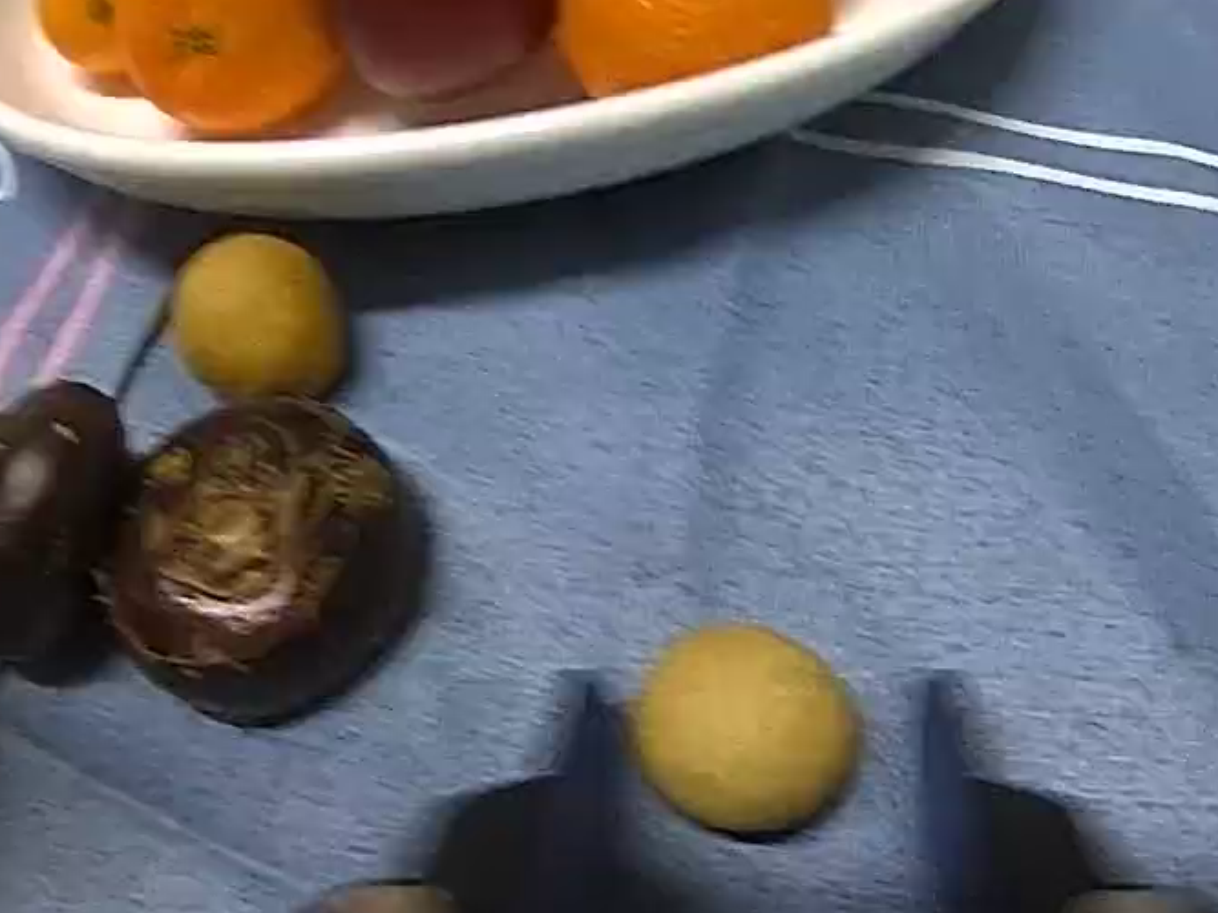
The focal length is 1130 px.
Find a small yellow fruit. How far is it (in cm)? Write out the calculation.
Position in the image: (744, 731)
Edges: (641, 675), (848, 790)
Size in pixels = √((848 - 641)² + (790 - 675)²) = 237 px
Physical size ≈ 2.5 cm
Depth = focal length × physical size / size in pixels = 1130 × 2.5 / 237 = 11.9 cm
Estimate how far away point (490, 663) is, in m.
0.132
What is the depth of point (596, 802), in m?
0.099
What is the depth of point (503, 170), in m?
0.148
